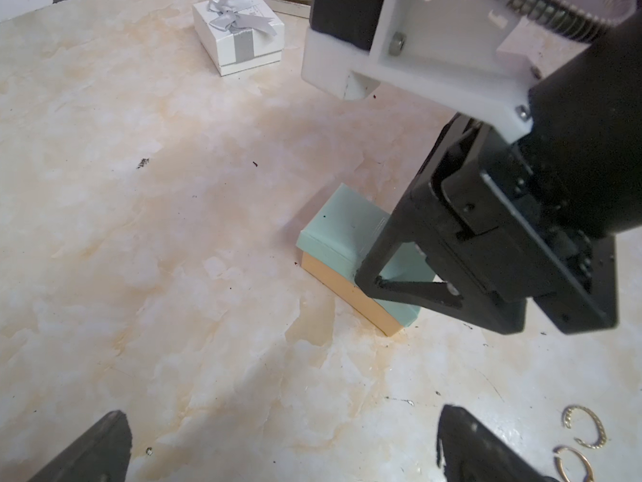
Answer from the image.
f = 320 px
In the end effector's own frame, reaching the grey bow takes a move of 5.1 cm to the left, 13.1 cm up and 32.4 cm forward.
